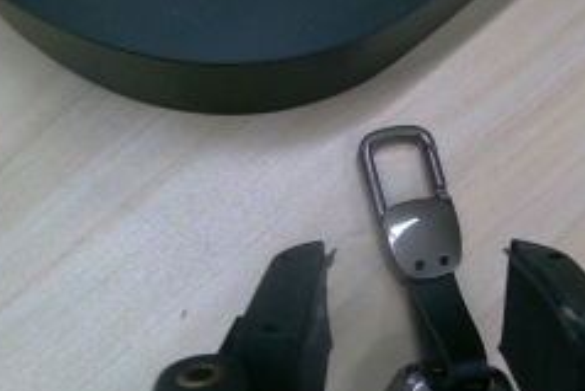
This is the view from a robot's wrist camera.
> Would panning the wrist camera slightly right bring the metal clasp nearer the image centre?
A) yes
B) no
A
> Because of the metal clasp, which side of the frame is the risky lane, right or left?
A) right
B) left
A
